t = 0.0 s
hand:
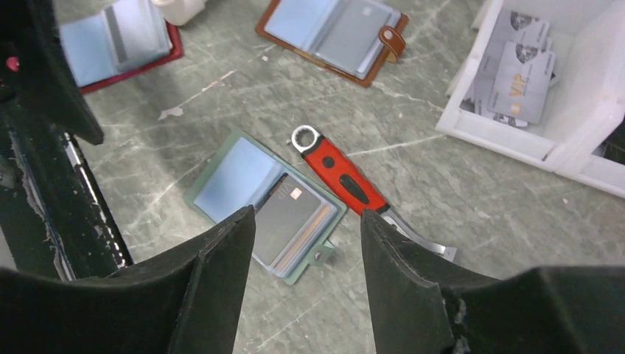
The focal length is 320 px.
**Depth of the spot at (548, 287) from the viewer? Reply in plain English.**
The z-distance from the camera to the spot at (548, 287) is 3.2 cm.

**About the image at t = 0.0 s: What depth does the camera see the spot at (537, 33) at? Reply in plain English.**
The range from the camera to the spot at (537, 33) is 35.5 cm.

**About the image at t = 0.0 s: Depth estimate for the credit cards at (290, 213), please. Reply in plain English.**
By my estimate, the credit cards at (290, 213) are 33.4 cm from the camera.

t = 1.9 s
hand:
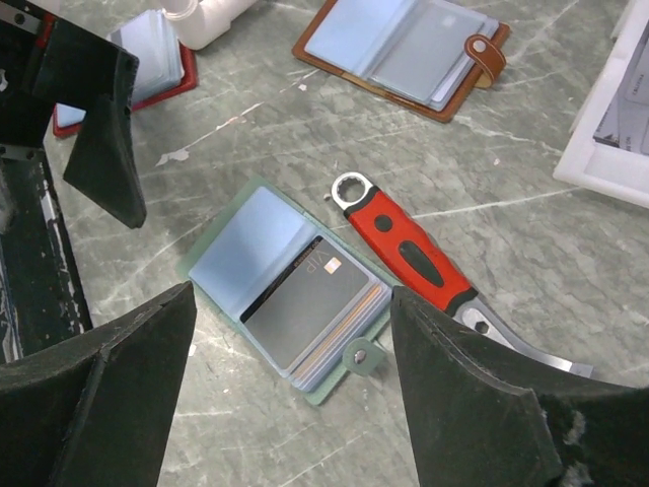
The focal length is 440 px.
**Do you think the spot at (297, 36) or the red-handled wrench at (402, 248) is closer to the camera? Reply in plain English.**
In the comparison between the spot at (297, 36) and the red-handled wrench at (402, 248), the closer to the camera is the red-handled wrench at (402, 248).

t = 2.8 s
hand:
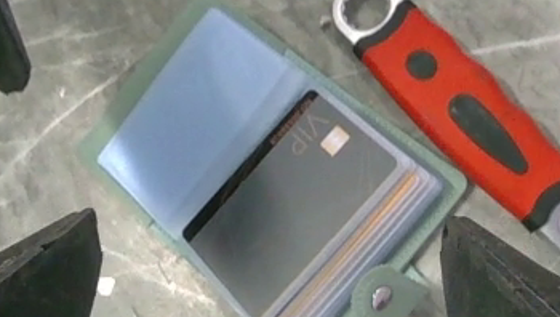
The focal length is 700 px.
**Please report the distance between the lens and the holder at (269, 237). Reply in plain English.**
The distance from the camera to the holder at (269, 237) is 28.7 cm.

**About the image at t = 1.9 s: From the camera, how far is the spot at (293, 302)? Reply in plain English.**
The depth of the spot at (293, 302) is 31.2 cm.

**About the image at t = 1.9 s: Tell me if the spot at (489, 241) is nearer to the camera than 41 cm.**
yep

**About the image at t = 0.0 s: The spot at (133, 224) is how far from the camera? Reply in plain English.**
The camera is separated from the spot at (133, 224) by 37.2 cm.

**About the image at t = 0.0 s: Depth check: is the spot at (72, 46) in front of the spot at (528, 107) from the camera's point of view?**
nope

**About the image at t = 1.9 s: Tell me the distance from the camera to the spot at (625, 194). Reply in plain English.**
In camera coordinates, the spot at (625, 194) has a depth of 27.8 cm.

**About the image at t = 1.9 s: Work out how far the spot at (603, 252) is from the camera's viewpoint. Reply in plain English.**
From the lens, the spot at (603, 252) is about 30.1 cm away.

